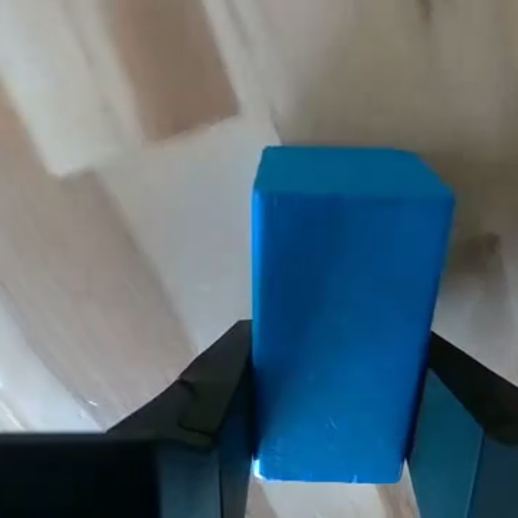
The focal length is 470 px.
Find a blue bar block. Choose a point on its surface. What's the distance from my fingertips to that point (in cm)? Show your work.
Where the fingertips would meet: at (326, 345), depth ~ 11.0 cm
Blue bar block: at (350, 308), depth ~ 7.2 cm
Forward = object depth - fingertip depth = 7.2 - 11.0 = -3.8 cm
Right of the fingertips ~ 0.0 cm
Down from the fingertips ~ -1.2 cm
Distance = sqrt(forward**2 + right**2 + down**2) = sqrt((-3.8)**2 + 0.0**2 + (-1.2)**2) = 4.0 cm
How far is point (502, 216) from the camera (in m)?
0.093
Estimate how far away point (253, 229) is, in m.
0.069
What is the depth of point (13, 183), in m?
0.099
